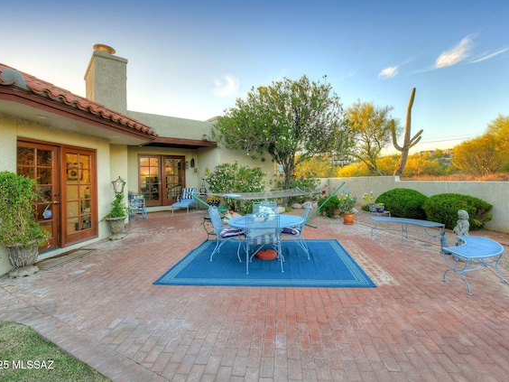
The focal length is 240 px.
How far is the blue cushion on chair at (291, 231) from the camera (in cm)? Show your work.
Opposite edges: (282, 230), (300, 232)
Real span ≈ 33.9 cm
Apparent span = √((300 - 282)² + (232 - 230)²) = 18 px
Distance from the camera = focal length × real span / apparent span = 240 × 33.9 / 18 = 452.0 cm
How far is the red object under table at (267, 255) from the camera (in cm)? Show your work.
Opposite edges: (255, 254), (277, 254)
Real span ≈ 37.8 cm
Apparent span = 277 - 255 = 22 px
Distance from the camera = focal length × real span / apparent span = 240 × 37.8 / 22 = 412.4 cm
